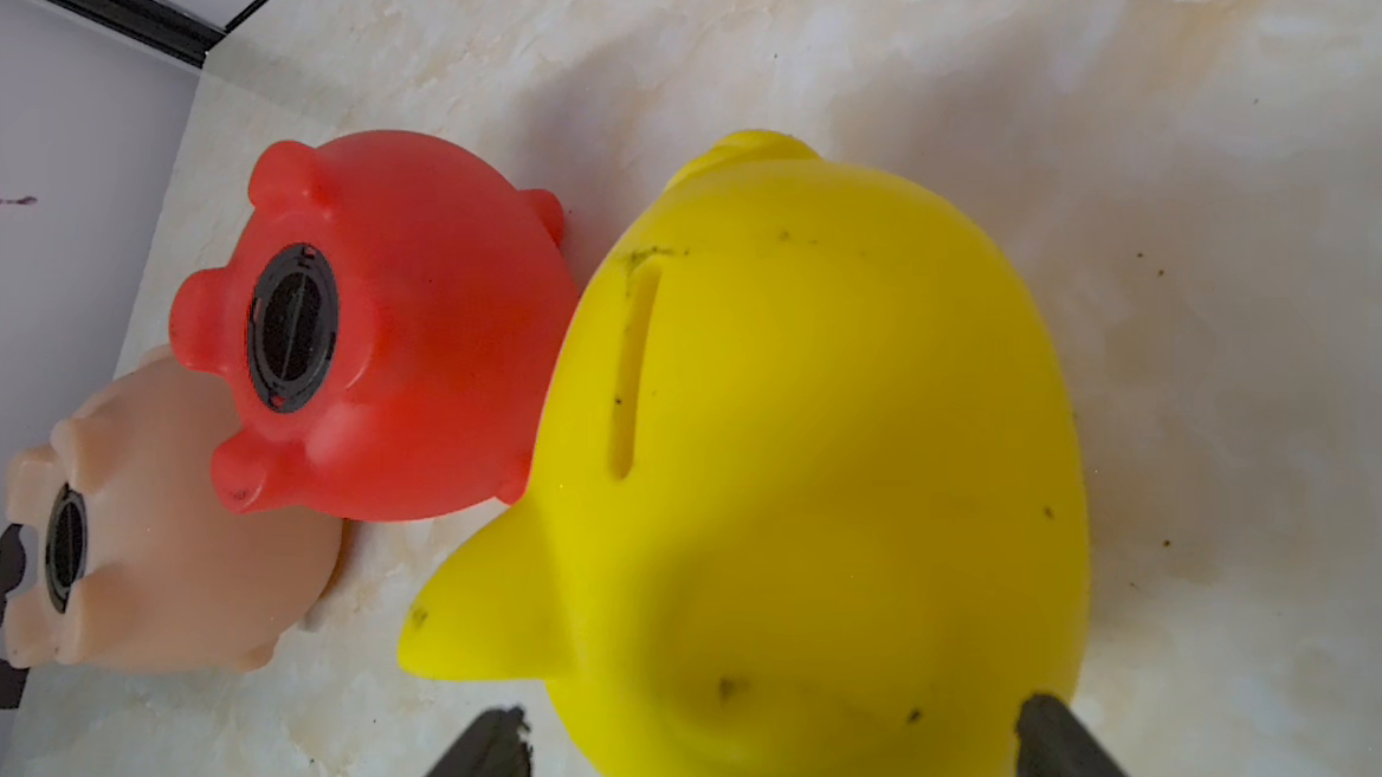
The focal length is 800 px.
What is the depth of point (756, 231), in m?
0.12
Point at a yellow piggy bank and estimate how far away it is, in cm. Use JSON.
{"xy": [785, 564], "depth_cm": 10.0}
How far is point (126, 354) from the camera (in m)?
0.63
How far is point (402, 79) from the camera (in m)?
0.45
